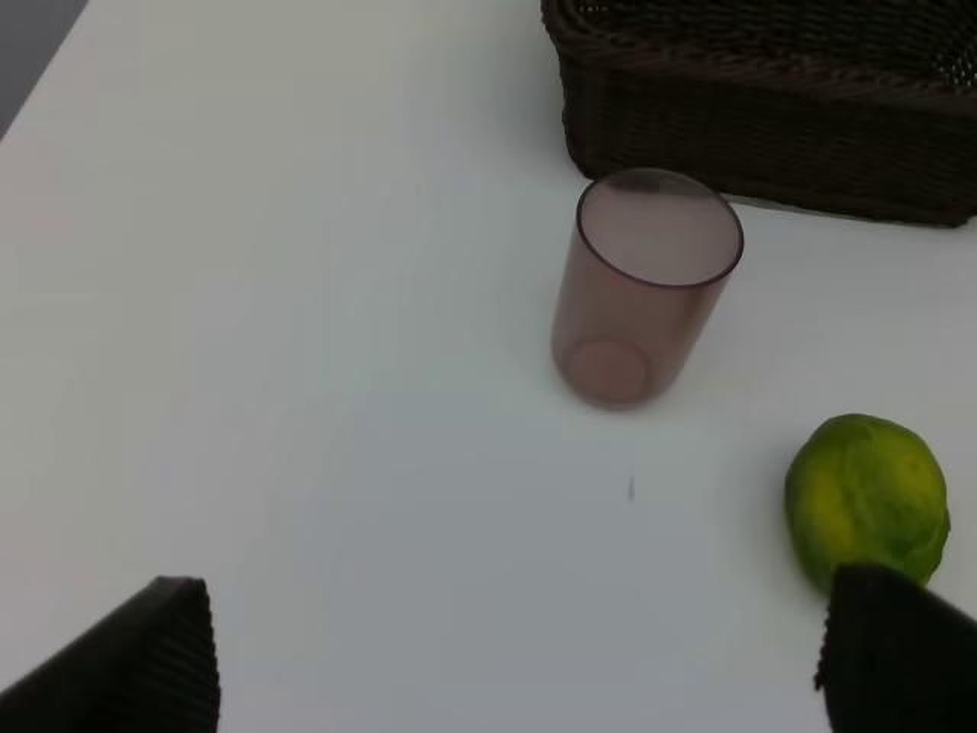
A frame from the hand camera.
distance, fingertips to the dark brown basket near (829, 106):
0.40m
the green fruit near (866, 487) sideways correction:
Right 0.14m
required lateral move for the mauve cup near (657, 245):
Right
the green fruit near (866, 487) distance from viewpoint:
0.36m
